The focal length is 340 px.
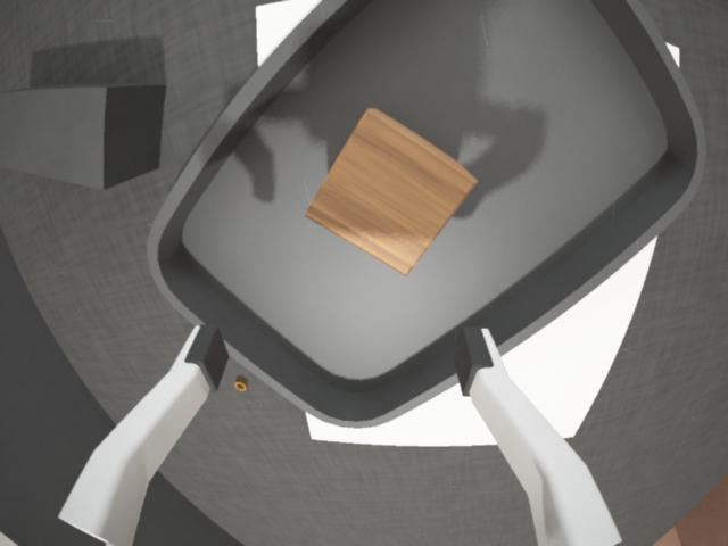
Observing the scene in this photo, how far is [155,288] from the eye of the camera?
223 millimetres

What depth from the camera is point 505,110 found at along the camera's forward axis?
14.7cm

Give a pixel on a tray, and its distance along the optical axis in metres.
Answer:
[514, 255], 0.181 metres

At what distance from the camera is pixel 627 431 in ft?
0.828

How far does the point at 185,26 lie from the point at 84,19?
0.319 ft

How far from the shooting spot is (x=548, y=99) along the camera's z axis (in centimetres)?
14.1

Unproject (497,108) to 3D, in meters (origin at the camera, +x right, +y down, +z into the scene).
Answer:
(0.066, -0.081, 0.147)

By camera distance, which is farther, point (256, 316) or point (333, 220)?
point (256, 316)

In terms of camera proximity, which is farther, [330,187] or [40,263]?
[40,263]

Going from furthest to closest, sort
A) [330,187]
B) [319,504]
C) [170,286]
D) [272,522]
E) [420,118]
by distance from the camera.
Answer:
[272,522] > [319,504] > [170,286] > [420,118] > [330,187]

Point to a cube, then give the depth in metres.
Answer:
(390,192), 0.125 metres

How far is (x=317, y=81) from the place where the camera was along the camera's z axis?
15.0cm

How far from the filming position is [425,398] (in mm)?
200

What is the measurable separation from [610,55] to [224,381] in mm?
347

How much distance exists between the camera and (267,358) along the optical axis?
0.700 feet

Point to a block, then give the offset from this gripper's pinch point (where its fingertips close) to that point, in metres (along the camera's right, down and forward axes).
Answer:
(83, 132), offset (-0.131, -0.098, -0.006)

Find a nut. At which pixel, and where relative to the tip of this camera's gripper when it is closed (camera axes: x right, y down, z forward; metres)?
(241,385), offset (-0.089, 0.063, 0.128)

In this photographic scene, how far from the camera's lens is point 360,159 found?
4.74 inches

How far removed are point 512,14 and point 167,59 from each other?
0.614ft

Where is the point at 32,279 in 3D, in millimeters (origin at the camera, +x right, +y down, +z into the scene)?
(-349, 7, 243)

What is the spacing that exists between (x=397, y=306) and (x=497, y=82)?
137 mm
